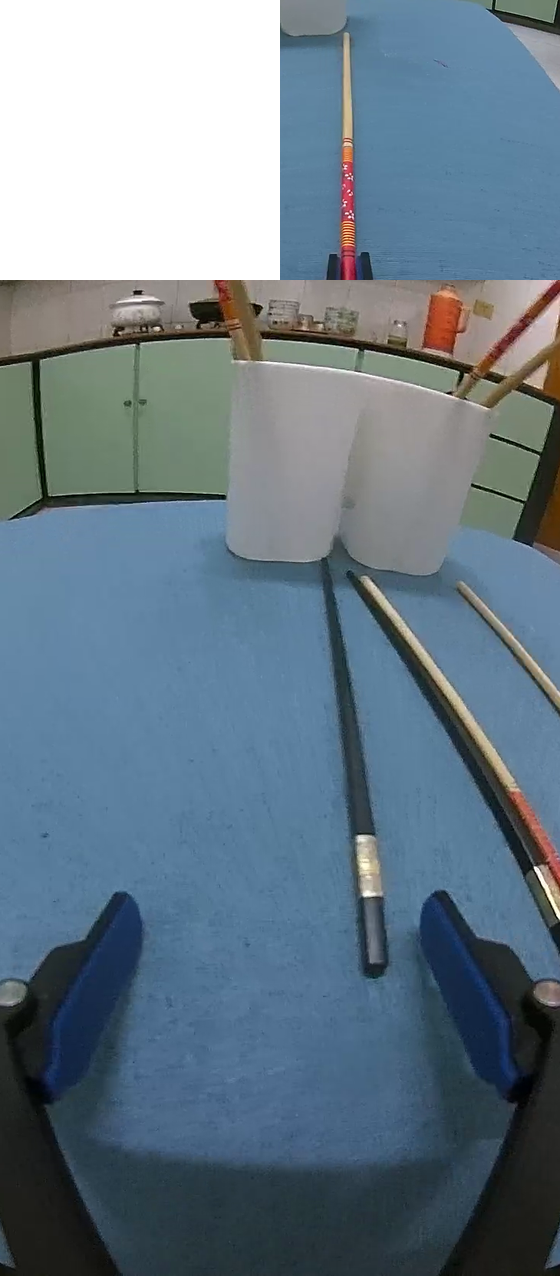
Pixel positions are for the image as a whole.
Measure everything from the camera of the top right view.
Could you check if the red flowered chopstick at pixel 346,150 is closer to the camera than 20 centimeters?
Yes.
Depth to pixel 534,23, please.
176.5 centimeters.
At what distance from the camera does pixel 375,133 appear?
18.4 centimeters.
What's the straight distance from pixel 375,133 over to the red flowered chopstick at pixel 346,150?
2.4 centimeters.
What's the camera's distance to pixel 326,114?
19.4 centimeters.
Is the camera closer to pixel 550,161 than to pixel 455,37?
Yes.
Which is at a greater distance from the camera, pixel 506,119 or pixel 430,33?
Pixel 430,33.
